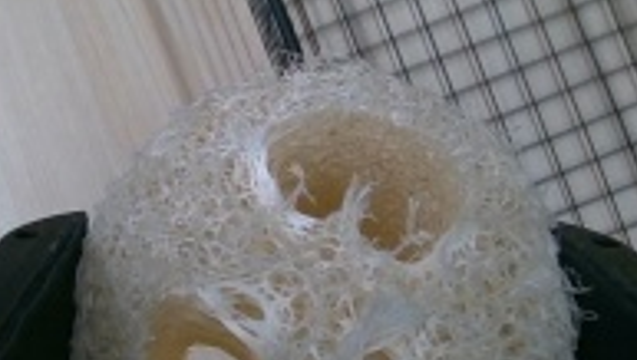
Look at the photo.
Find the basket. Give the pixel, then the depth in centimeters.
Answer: x=595, y=61, 26.7cm
